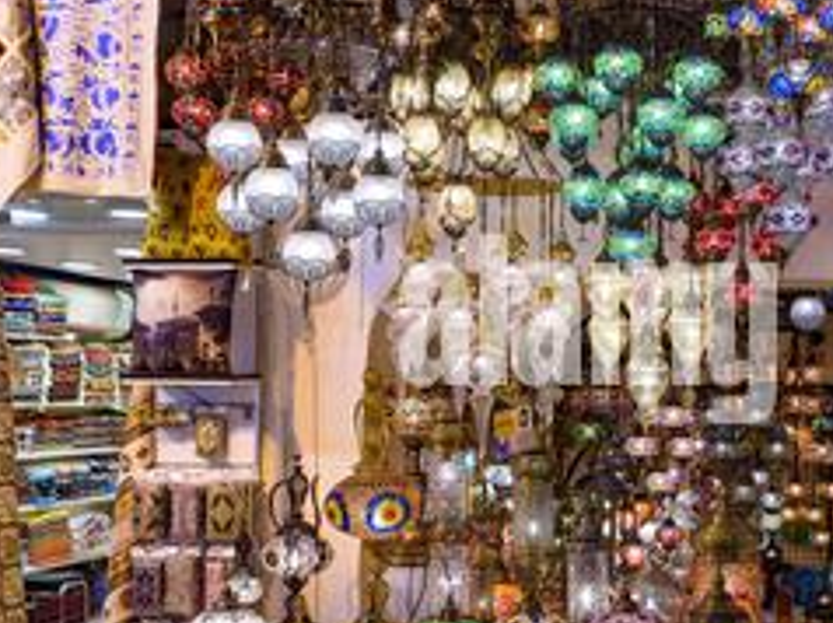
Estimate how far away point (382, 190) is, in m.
2.822
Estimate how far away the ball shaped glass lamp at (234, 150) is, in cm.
290.4
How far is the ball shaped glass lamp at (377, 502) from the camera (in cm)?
329.5
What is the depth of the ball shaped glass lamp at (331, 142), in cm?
280.5
